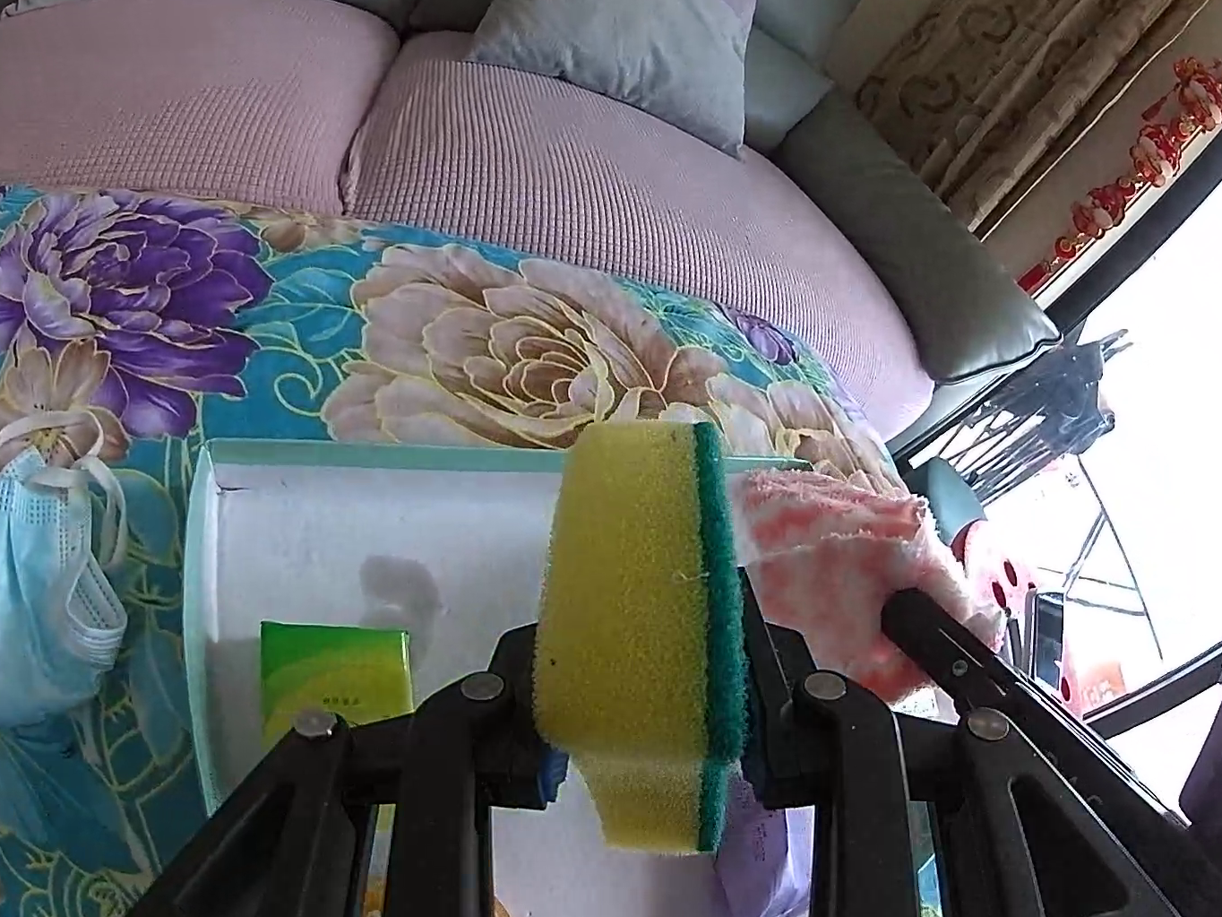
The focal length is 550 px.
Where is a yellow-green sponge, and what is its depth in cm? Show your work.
Pixel: (640, 670)
Edges: (537, 637), (741, 637)
Size in pixels = 741 - 537 = 204 px
Physical size: about 2.9 cm
Distance from the camera = focal length * physical size / size in pixels = 550 * 2.9 / 204 = 7.8 cm
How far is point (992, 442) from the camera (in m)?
1.387
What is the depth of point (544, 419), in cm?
25.5
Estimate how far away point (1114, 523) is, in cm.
103.1
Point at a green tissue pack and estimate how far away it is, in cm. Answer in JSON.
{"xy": [351, 674], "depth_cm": 12.8}
